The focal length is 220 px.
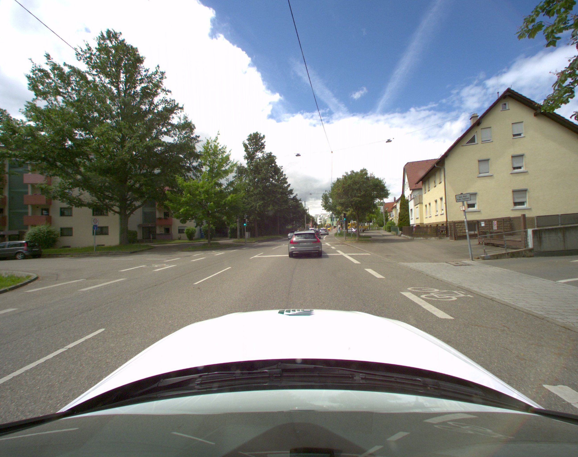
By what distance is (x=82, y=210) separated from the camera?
98.4 feet

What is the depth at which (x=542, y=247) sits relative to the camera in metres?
10.1

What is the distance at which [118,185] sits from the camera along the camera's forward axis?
21.7 meters

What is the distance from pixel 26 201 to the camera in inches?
1108

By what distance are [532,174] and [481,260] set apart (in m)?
16.4

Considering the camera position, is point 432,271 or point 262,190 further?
point 262,190

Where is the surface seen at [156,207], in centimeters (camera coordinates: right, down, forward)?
(-2316, -323, 3678)

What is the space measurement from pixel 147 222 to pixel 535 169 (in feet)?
161

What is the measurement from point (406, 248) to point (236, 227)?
32538mm

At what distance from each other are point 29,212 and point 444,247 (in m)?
47.4

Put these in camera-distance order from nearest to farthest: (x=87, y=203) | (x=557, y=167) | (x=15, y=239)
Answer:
(x=557, y=167) < (x=87, y=203) < (x=15, y=239)

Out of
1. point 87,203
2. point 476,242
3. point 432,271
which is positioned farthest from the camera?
point 87,203

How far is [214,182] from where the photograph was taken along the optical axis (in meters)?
21.8

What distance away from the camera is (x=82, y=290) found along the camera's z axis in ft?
21.1

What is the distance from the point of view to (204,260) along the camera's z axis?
41.2 ft

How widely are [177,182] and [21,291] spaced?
641 inches

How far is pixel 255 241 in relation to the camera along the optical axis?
30.6m

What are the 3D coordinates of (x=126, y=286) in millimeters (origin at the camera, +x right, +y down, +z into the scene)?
(-5296, 1847, 6868)

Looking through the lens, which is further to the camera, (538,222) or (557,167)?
(557,167)

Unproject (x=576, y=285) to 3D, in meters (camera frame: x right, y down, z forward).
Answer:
(7.06, 1.42, 5.38)

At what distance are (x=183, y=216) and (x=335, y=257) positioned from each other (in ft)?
54.9

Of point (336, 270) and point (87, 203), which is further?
point (87, 203)

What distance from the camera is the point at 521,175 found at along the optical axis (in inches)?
727
